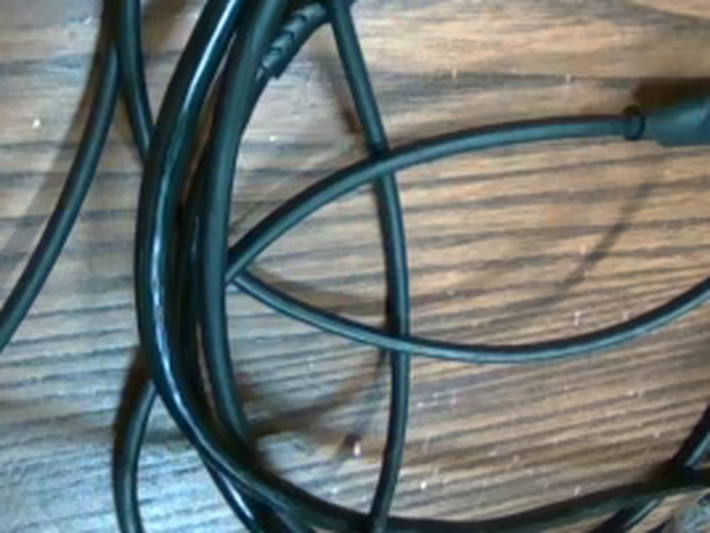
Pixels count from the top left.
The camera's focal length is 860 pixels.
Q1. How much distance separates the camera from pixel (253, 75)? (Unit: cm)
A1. ~13.2 centimeters.

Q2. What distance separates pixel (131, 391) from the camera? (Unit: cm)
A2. ~15.0 centimeters.

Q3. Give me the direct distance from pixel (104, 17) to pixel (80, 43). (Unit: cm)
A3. ~0.5 centimeters.

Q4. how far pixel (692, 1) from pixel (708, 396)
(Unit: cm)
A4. ~9.3 centimeters.

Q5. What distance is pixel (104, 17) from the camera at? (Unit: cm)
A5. ~12.8 centimeters.

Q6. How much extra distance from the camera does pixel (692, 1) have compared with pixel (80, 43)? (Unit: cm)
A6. ~3.9 centimeters.

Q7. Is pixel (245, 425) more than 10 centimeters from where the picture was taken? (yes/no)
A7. Yes.

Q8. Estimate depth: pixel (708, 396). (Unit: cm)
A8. ~20.6 centimeters.

